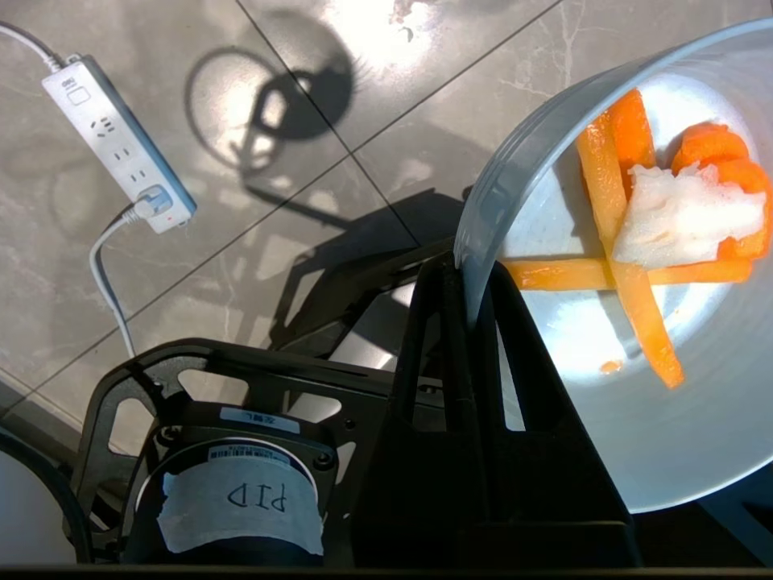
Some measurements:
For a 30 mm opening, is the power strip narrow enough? no
